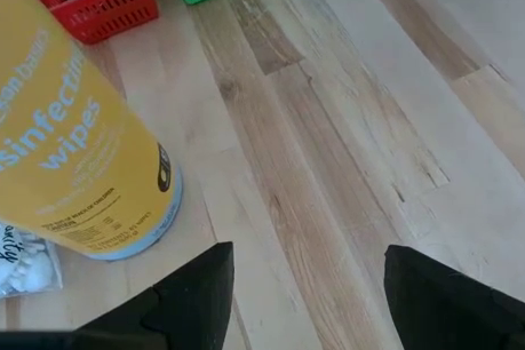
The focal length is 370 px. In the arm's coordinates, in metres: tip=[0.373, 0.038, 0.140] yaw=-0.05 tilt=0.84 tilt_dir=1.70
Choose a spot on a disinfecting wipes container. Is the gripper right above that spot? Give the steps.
Disinfecting wipes container: at (46, 134)
Where the gripper would land: (334, 323)
Error right in the picture ≈ -0.122 m
Error up in the picture ≈ 0.069 m
Picture right, in the arm's axes = (cos(yaw), sin(yaw)) = (cos(-0.05), sin(-0.05)) = (0.999, -0.050)
Picture up, in the arm's axes = (-sin(yaw), cos(yaw)) = (0.050, 0.999)
Move = error right × picture right + error up × picture up = -0.122 × (0.999, -0.050) + 0.069 × (0.050, 0.999) = (-0.118, 0.075) m
New position = tip + move = (0.373, 0.038) + (-0.118, 0.075) = (0.255, 0.113) m
Length of the move = √((-0.118)² + 0.075²) = 0.140 m
Lined up (within 0.02 m)? 0.140 ≥ 0.02, so no
